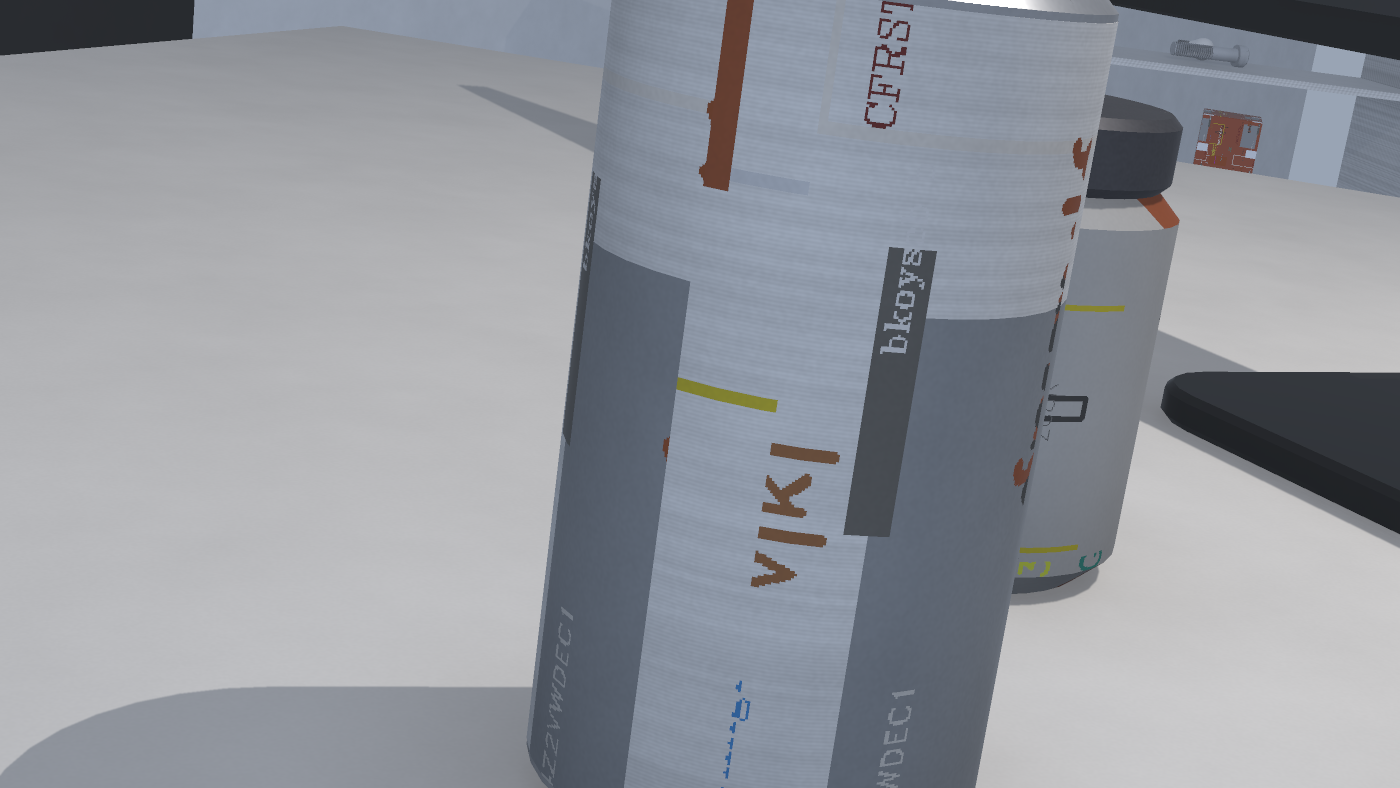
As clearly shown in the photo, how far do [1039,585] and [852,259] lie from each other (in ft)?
0.535

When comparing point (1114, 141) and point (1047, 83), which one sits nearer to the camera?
point (1047, 83)

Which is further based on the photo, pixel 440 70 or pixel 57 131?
pixel 440 70

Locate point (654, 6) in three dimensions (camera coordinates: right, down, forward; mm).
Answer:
(-6, -47, 229)

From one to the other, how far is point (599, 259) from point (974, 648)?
0.236ft

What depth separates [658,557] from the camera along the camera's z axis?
0.785ft

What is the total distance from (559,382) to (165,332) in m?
0.100

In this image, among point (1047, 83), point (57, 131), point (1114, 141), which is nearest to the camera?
point (1047, 83)

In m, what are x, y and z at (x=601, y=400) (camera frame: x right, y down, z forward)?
(-0.013, 0.001, 0.244)

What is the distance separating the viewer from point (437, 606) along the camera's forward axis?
1.075ft

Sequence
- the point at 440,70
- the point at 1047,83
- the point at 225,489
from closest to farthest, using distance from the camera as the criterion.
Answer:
the point at 1047,83 < the point at 225,489 < the point at 440,70

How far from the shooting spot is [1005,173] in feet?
0.741

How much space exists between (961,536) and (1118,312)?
0.127 m

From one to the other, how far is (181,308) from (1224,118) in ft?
5.909

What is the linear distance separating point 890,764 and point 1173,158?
0.533ft

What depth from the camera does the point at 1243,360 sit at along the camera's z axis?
60.9cm

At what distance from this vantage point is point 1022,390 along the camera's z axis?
241mm

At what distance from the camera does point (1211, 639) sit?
1.185 feet

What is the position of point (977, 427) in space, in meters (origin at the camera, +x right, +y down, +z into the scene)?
(0.035, 0.004, 0.236)

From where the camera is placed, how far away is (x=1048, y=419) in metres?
0.354

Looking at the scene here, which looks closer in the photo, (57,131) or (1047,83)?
(1047,83)

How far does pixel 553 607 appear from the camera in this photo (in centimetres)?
25.9

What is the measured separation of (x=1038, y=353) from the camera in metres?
0.242
